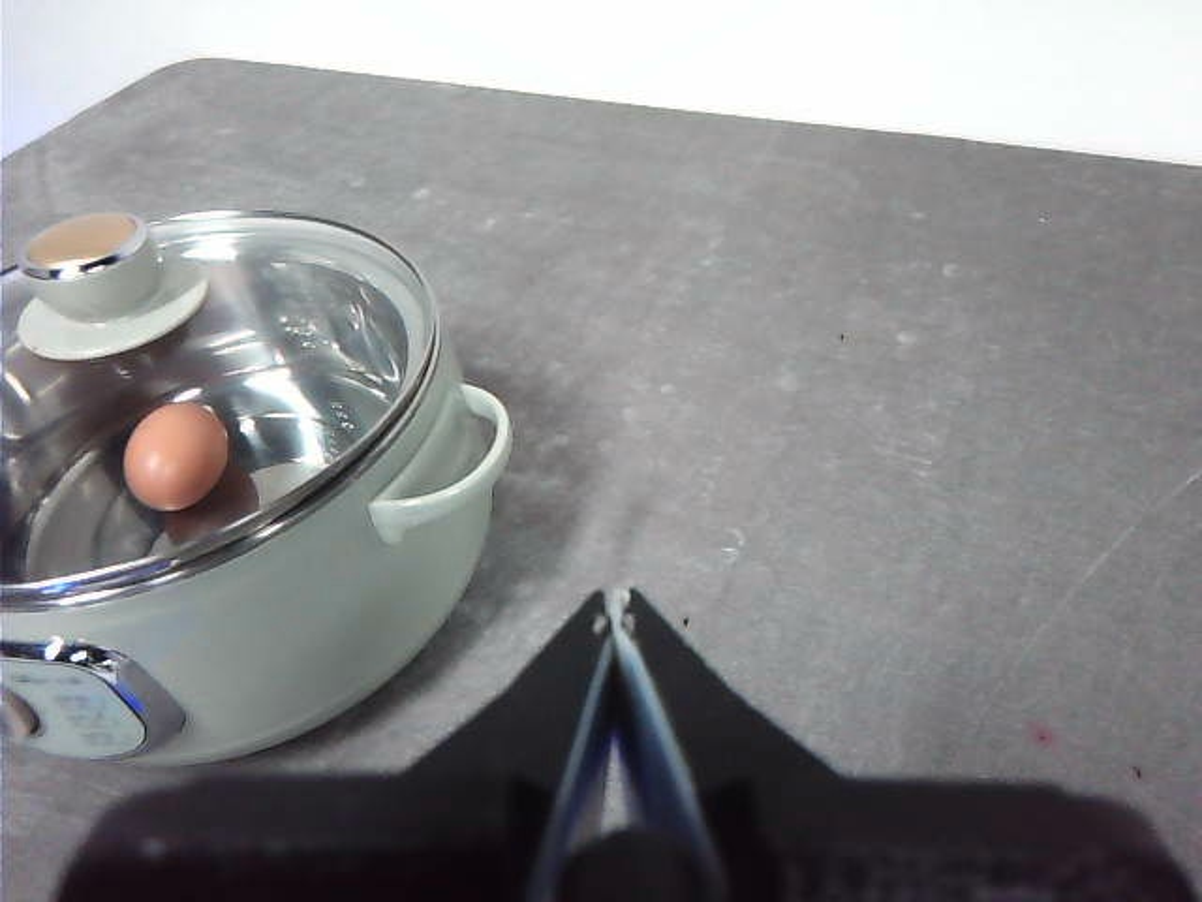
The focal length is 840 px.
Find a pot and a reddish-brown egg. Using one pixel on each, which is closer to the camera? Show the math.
Pot: at (282, 581), depth ≈ 30.0 cm
Reddish-brown egg: at (179, 457), depth ≈ 38.7 cm
Compare the depths: 30.0 < 38.7
Answer: pot
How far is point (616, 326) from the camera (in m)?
0.57
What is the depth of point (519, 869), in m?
0.06
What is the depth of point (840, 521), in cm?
44.3
